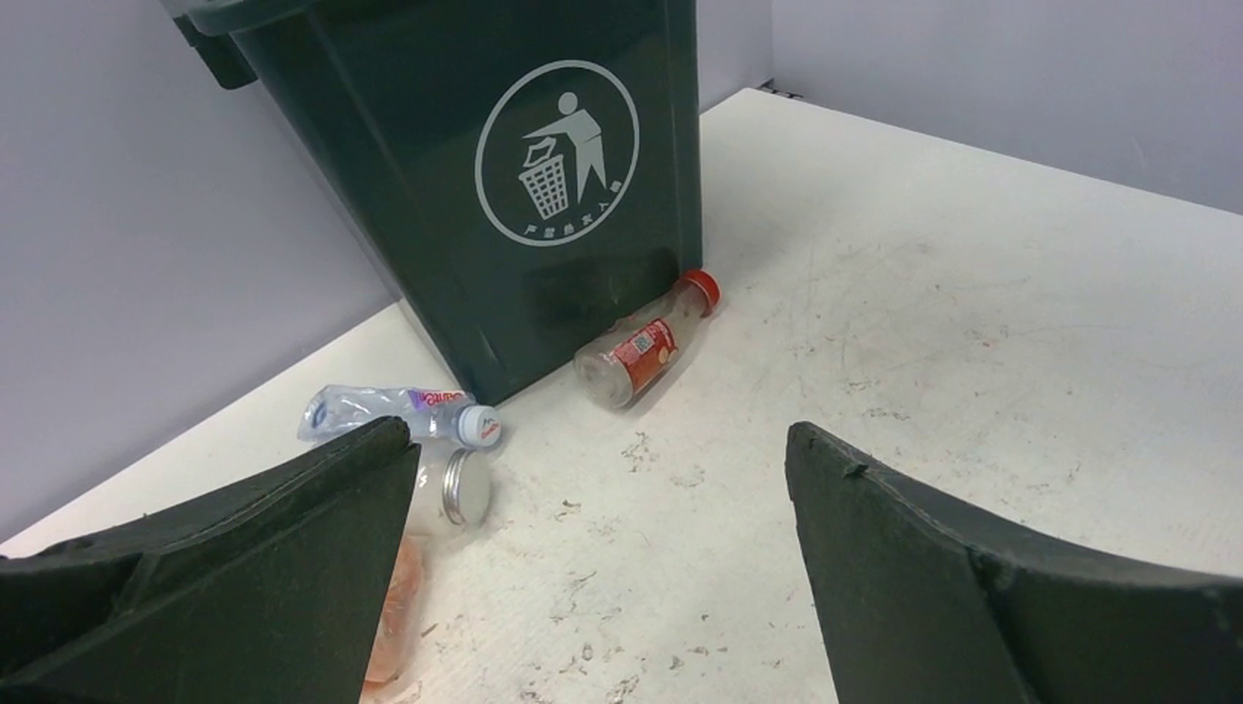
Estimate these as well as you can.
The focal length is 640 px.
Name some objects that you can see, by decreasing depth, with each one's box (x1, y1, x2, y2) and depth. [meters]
1. clear bottle with white cap: [298, 386, 501, 449]; 0.546 m
2. plastic bottle with red cap: [575, 270, 720, 408]; 0.484 m
3. clear jar with white lid: [406, 443, 491, 537]; 0.432 m
4. dark green trash bin: [183, 0, 702, 403]; 0.424 m

